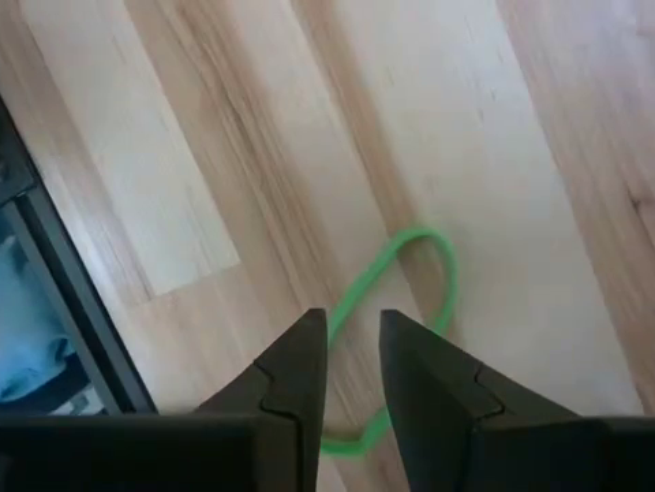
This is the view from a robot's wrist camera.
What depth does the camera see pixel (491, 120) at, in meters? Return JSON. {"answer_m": 0.108}
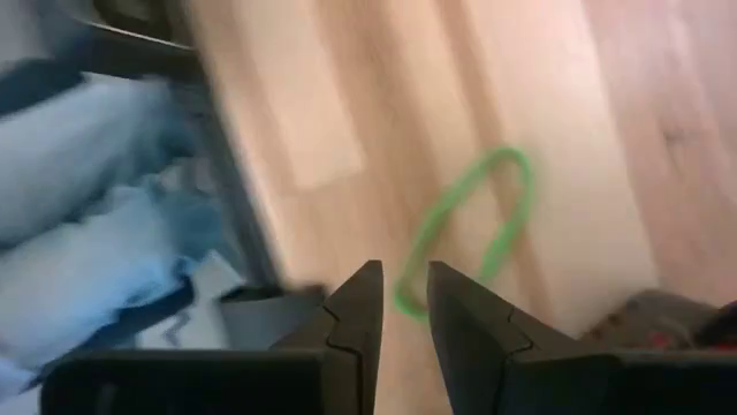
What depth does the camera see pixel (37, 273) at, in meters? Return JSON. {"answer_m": 0.513}
